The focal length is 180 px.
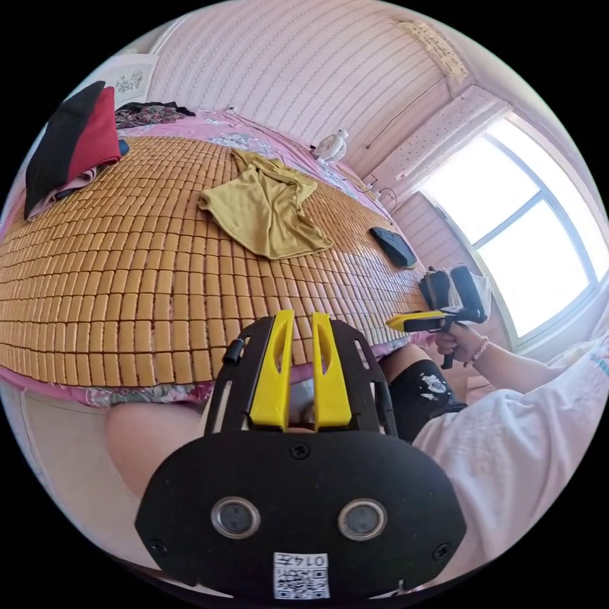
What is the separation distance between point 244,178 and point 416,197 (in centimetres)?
192.0

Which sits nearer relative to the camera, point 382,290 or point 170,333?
point 170,333

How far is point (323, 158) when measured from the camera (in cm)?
97.1

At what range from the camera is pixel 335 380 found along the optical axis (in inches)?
2.94

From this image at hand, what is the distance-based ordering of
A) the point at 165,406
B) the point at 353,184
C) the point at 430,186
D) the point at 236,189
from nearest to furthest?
the point at 165,406 → the point at 236,189 → the point at 353,184 → the point at 430,186

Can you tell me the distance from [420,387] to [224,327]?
0.445 meters

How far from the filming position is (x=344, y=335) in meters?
0.099

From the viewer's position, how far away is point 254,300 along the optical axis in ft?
0.890

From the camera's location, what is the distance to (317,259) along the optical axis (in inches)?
16.36

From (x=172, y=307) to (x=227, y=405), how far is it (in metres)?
0.201

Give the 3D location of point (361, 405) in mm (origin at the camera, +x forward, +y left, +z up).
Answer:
(64, -22, -38)

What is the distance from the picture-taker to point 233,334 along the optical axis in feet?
0.755

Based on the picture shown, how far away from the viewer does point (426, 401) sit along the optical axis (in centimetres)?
32.0

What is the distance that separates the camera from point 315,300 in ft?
1.133

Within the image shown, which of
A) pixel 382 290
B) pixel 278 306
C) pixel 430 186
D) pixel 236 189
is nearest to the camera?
pixel 278 306

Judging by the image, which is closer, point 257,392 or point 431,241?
point 257,392

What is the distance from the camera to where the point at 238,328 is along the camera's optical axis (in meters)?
0.238

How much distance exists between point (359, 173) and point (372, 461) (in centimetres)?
252.9

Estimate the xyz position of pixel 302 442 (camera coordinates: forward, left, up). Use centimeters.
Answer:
(4.8, 0.1, -4.2)

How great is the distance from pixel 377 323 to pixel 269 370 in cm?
40.2

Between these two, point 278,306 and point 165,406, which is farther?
point 278,306

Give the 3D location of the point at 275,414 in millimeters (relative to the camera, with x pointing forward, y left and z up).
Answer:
(61, 12, -40)

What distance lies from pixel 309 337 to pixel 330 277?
0.571ft
